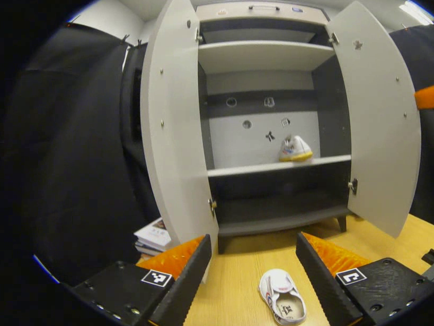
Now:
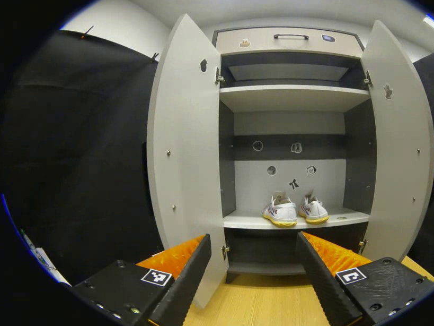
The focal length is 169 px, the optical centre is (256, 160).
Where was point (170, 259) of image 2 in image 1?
on the gripper
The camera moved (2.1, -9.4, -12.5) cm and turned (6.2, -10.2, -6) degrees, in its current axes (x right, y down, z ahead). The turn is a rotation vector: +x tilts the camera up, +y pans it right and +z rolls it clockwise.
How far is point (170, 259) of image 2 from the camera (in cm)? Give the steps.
In image 1: it moves with the camera, so can't triangulate
Depth ~ 9.2 cm
